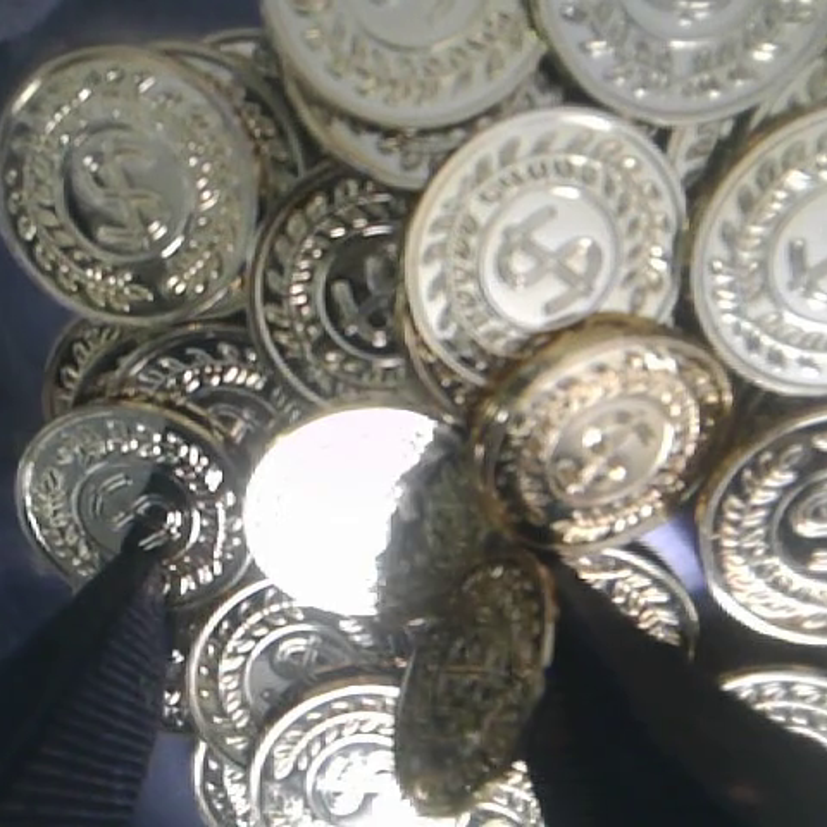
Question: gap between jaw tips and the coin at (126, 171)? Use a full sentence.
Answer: Right now, the coin at (126, 171) is 6.7 centimeters from the gripper tips.

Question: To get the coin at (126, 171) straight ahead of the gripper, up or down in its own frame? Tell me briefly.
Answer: Shift up.

